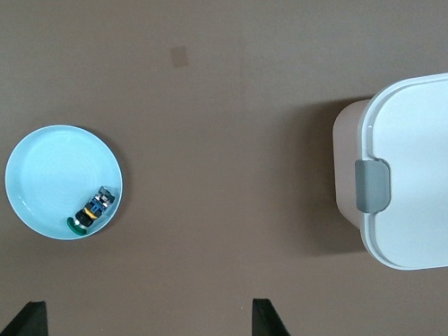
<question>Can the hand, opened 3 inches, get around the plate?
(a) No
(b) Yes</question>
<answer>(a)</answer>
